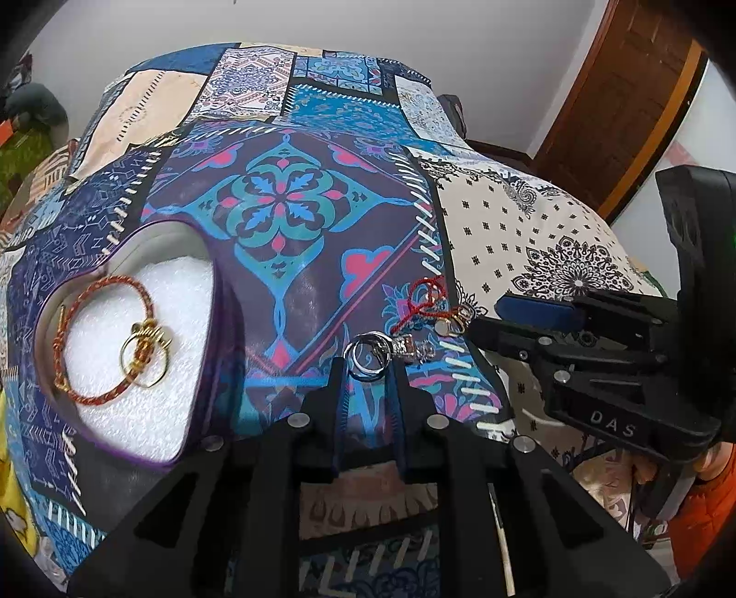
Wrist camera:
Could you estimate how far point [446, 318] is from the camera? Tell me briefly.
Answer:
Looks like 0.158 m.
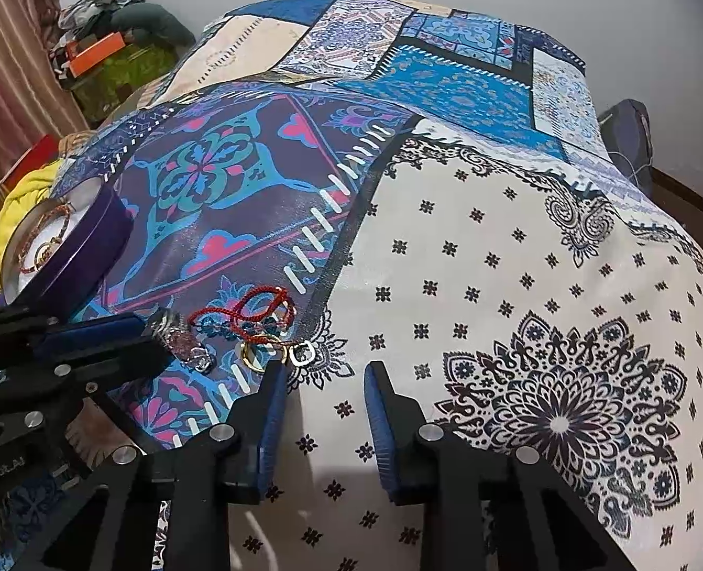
Could you estimate how far point [489, 428] is from the camera? Tell me briefly.
Answer:
Looks like 0.097 m.
